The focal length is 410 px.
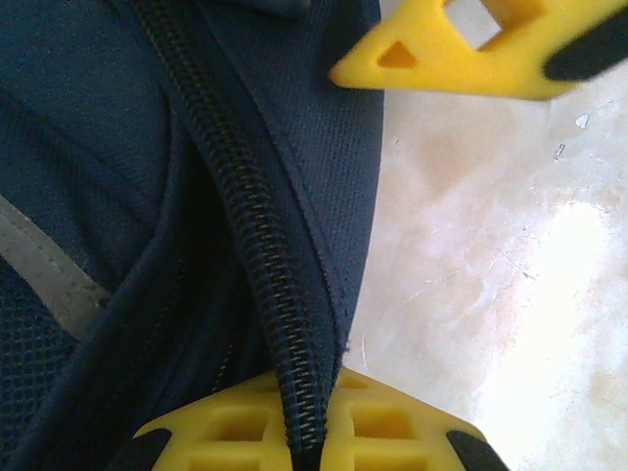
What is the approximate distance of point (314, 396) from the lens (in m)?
0.067

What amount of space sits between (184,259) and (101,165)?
3.0 cm

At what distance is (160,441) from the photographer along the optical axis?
0.061 meters

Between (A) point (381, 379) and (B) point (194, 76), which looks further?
(A) point (381, 379)

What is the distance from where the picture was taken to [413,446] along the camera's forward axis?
0.060 meters

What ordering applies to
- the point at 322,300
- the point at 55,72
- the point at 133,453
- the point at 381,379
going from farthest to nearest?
the point at 381,379 > the point at 55,72 > the point at 322,300 > the point at 133,453

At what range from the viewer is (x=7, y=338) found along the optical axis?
0.080 m

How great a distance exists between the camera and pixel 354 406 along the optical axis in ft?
0.236

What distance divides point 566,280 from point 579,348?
23 millimetres

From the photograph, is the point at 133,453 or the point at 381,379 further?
the point at 381,379

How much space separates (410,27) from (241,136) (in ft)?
0.112

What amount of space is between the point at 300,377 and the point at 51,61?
0.099 metres

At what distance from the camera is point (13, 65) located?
9.9cm

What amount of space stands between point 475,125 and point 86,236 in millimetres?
138

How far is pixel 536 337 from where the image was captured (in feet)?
0.454

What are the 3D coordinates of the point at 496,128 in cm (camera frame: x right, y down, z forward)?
(7.0, -4.1, 15.8)

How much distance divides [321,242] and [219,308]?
0.105 ft

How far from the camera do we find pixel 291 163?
8.1cm

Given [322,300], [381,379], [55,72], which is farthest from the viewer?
[381,379]

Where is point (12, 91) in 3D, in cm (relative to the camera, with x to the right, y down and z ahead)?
(-7.4, -3.5, 9.8)

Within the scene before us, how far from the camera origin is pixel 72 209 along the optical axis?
92 mm

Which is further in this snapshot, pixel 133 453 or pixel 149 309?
pixel 149 309

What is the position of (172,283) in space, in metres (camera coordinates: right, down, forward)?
(-0.033, 0.011, 0.096)
